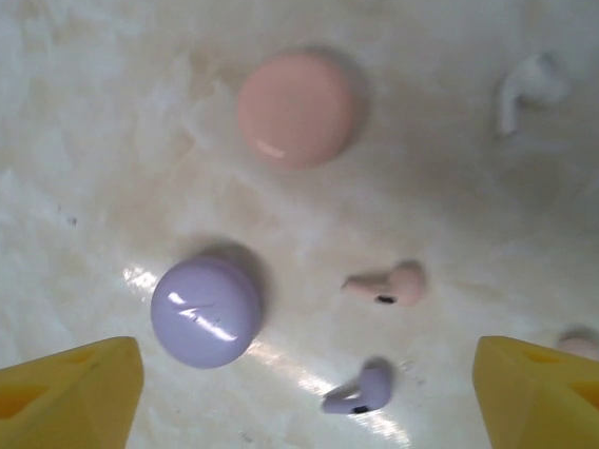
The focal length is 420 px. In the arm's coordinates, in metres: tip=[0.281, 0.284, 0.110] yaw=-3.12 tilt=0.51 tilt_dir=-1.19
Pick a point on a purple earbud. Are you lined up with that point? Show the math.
Purple earbud: pixel (361, 391)
Where the gripper would land: (346, 284)
Offset right in the image ≈ 0.006 m
Offset up in the image ≈ -0.046 m
Image right, in the arm's axes = (cos(yaw), sin(yaw)) = (cos(-3.12), sin(-3.12)) = (-1.000, -0.022)
Image up, in the arm's axes = (-sin(yaw), cos(yaw)) = (0.022, -1.000)
Move = offset right × image right + offset up × image up = 0.006 × (-1.000, -0.022) + (-0.046) × (0.022, -1.000) = (-0.007, 0.046) m
Goal = tip + move = (0.281, 0.284) + (-0.007, 0.046) = (0.274, 0.330) m
Distance to move = √((-0.007)² + 0.046²) = 0.047 m
Lined up (within 0.02 m)? 0.047 ≥ 0.02, so no
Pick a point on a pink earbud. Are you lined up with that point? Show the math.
Pink earbud: pixel (390, 282)
Where the gripper would land: (346, 284)
Offset right in the image ≈ 0.019 m
Offset up in the image ≈ 0.002 m
Image right, in the arm's axes = (cos(yaw), sin(yaw)) = (cos(-3.12), sin(-3.12)) = (-1.000, -0.022)
Image up, in the arm's axes = (-sin(yaw), cos(yaw)) = (0.022, -1.000)
Move = offset right × image right + offset up × image up = 0.019 × (-1.000, -0.022) + 0.002 × (0.022, -1.000) = (-0.019, -0.002) m
Goal = tip + move = (0.281, 0.284) + (-0.019, -0.002) = (0.262, 0.282) m
Distance to move = √((-0.019)² + (-0.002)²) = 0.019 m
Lined up (within 0.02 m)? 0.019 < 0.02, so yes
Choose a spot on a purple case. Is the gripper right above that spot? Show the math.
Purple case: pixel (206, 310)
Where the gripper would land: (346, 284)
Offset right in the image ≈ -0.058 m
Offset up in the image ≈ -0.010 m
Image right, in the arm's axes = (cos(yaw), sin(yaw)) = (cos(-3.12), sin(-3.12)) = (-1.000, -0.022)
Image up, in the arm's axes = (-sin(yaw), cos(yaw)) = (0.022, -1.000)
Move = offset right × image right + offset up × image up = -0.058 × (-1.000, -0.022) + (-0.010) × (0.022, -1.000) = (0.058, 0.011) m
Goal = tip + move = (0.281, 0.284) + (0.058, 0.011) = (0.339, 0.295) m
Distance to move = √(0.058² + 0.011²) = 0.059 m
Lined up (within 0.02 m)? 0.059 ≥ 0.02, so no
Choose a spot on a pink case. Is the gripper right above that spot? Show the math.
Pink case: pixel (293, 108)
Where the gripper would land: (346, 284)
Offset right in the image ≈ -0.018 m
Offset up in the image ≈ 0.073 m
Image right, in the arm's axes = (cos(yaw), sin(yaw)) = (cos(-3.12), sin(-3.12)) = (-1.000, -0.022)
Image up, in the arm's axes = (-sin(yaw), cos(yaw)) = (0.022, -1.000)
Move = offset right × image right + offset up × image up = -0.018 × (-1.000, -0.022) + 0.073 × (0.022, -1.000) = (0.020, -0.073) m
Goal = tip + move = (0.281, 0.284) + (0.020, -0.073) = (0.301, 0.211) m
Distance to move = √(0.020² + (-0.073)²) = 0.076 m
Lined up (within 0.02 m)? 0.076 ≥ 0.02, so no
